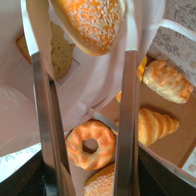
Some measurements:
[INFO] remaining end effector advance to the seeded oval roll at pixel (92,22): 4.9 cm
